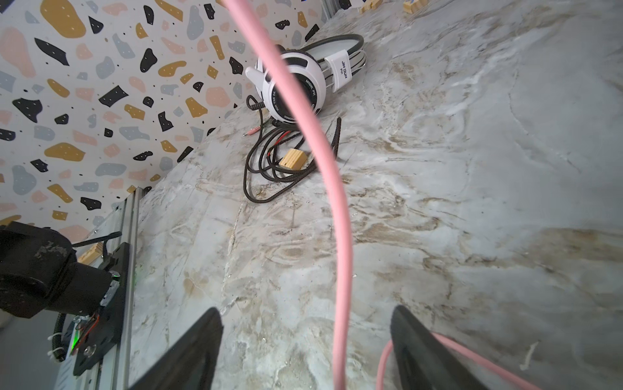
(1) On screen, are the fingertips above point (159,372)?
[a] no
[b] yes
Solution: b
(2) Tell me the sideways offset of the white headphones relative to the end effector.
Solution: 1.0cm to the right
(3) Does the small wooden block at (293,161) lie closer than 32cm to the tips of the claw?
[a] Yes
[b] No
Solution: a
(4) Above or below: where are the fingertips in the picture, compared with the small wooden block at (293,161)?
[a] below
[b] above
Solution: a
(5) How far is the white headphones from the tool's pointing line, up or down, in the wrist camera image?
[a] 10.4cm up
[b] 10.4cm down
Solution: a
